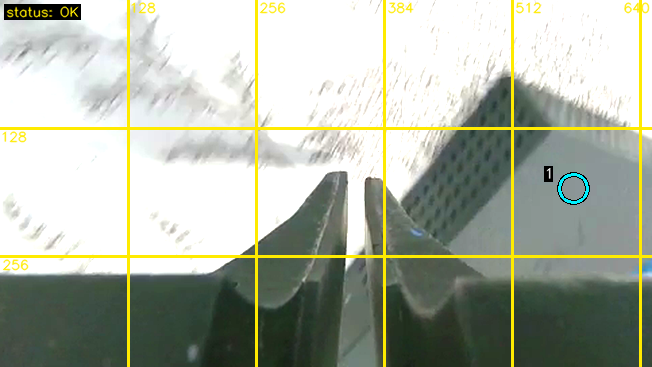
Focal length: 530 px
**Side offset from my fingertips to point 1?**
Right: 6.4 centimetres

